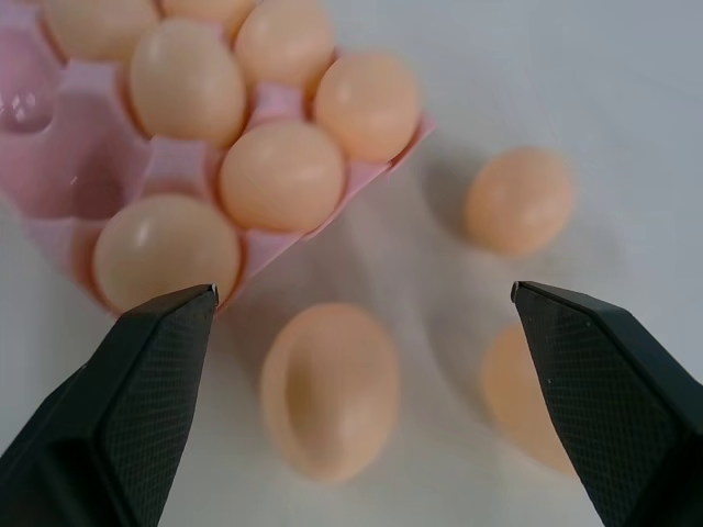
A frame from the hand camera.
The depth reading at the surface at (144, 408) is 6 cm.
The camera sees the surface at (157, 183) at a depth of 13 cm.
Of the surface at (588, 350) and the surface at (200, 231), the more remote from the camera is the surface at (200, 231).
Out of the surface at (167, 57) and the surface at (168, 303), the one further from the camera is the surface at (167, 57).
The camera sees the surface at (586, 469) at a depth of 7 cm.
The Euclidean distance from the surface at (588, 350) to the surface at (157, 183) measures 12 cm.
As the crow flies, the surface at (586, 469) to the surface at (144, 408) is 7 cm.
